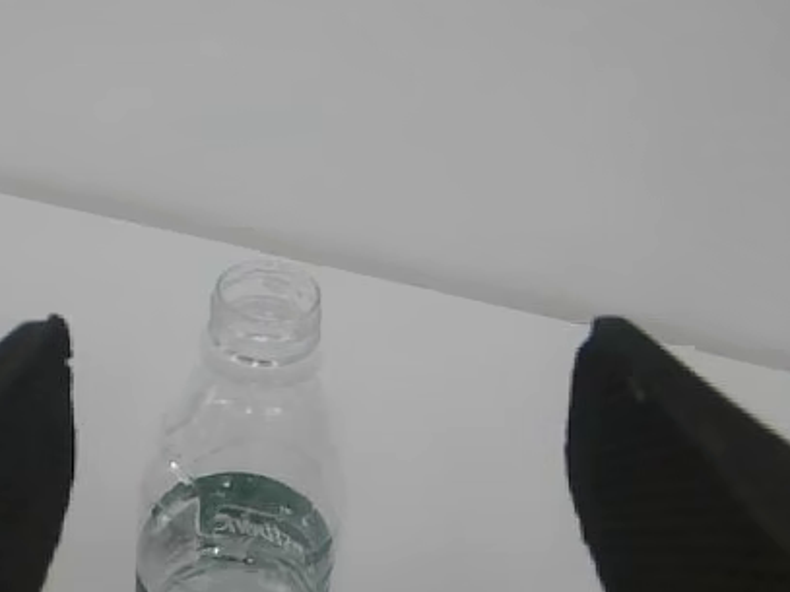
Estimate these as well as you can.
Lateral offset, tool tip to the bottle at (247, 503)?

About 0.017 m to the left, I think.

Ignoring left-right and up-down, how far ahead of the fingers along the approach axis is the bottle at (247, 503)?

Roughly 0.097 m.

